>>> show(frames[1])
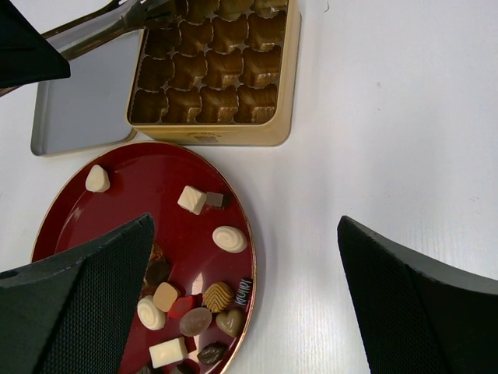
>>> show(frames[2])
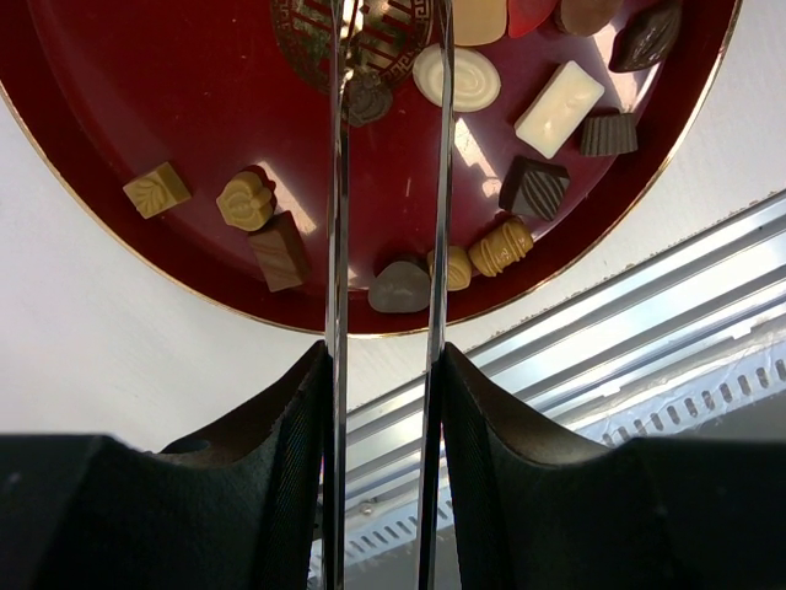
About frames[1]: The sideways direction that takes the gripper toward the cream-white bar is left.
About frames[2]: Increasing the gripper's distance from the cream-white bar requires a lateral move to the left.
